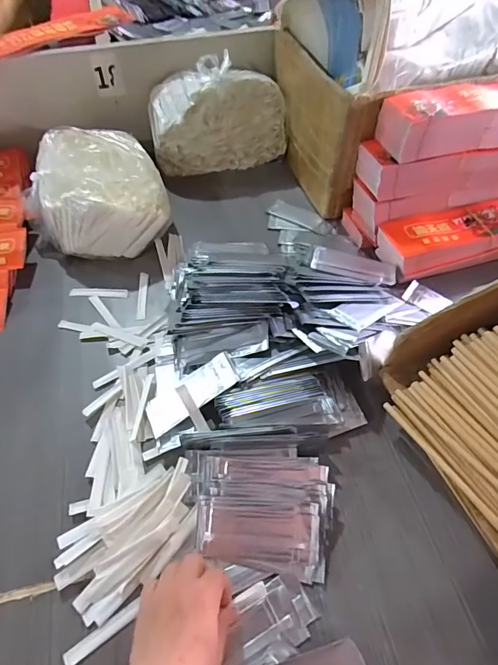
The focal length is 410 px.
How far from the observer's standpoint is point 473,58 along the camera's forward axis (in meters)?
0.634

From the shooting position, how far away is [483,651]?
1.266 ft

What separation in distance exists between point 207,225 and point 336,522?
0.522 m

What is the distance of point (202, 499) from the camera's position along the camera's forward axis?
42.9cm

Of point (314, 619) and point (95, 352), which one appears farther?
point (95, 352)

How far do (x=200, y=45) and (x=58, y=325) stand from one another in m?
0.581

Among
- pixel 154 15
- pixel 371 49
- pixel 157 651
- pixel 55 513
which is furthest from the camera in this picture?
pixel 154 15

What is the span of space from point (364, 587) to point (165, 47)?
2.897 ft

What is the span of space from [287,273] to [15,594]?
0.498m

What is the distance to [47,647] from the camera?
0.389 meters

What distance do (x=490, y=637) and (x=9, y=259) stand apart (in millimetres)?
767

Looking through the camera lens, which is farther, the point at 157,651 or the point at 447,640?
the point at 447,640

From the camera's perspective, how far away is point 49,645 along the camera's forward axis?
390mm

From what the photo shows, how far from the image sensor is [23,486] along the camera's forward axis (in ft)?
1.561

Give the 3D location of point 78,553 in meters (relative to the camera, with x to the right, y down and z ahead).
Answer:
(-0.171, 0.222, 0.416)

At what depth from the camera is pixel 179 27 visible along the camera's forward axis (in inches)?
49.27

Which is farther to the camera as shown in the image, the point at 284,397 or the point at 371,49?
the point at 371,49

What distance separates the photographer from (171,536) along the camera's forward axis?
16.78 inches

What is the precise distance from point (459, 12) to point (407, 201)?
35.3 centimetres

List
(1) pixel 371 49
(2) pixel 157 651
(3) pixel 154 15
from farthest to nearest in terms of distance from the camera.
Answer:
(3) pixel 154 15
(1) pixel 371 49
(2) pixel 157 651

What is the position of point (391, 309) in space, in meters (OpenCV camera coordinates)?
(0.191, -0.030, 0.555)

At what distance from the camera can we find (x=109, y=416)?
52.0 centimetres

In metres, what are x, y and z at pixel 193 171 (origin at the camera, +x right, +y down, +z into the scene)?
(-0.110, -0.319, 0.822)
